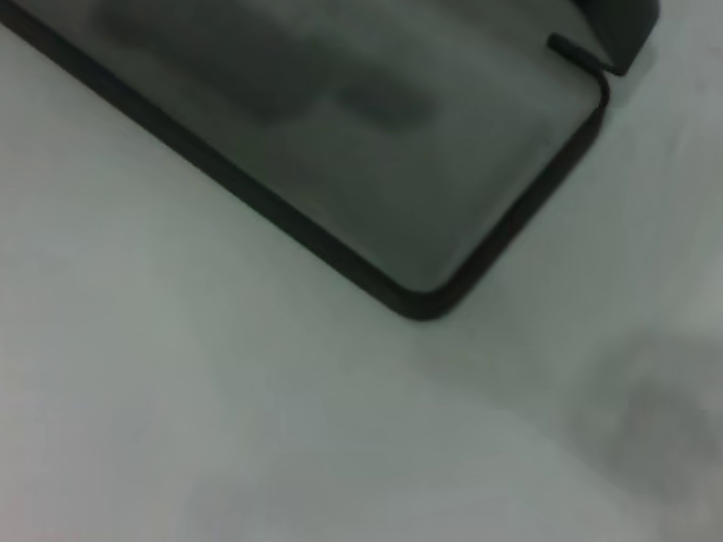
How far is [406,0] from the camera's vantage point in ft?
0.867

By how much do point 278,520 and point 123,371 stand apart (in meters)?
0.044

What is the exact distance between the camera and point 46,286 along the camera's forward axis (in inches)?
9.51

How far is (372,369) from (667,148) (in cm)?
8.2

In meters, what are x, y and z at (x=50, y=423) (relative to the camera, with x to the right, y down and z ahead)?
(-0.062, 0.030, 0.230)

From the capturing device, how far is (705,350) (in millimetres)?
230

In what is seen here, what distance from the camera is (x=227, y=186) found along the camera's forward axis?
0.247m

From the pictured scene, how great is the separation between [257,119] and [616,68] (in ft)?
0.261

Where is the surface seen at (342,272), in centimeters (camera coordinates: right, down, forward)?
(-0.4, 0.0, 23.8)

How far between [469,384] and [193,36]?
10.3 centimetres

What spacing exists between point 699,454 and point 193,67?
0.451 feet

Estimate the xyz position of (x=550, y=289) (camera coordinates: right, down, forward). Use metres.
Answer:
(0.039, 0.004, 0.237)

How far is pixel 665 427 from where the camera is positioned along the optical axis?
0.224m

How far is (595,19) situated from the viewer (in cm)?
19.1

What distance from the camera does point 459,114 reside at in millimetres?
252

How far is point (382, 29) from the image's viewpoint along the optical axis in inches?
10.30

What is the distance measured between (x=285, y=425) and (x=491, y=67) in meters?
0.093

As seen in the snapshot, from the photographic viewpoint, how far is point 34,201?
9.83 inches
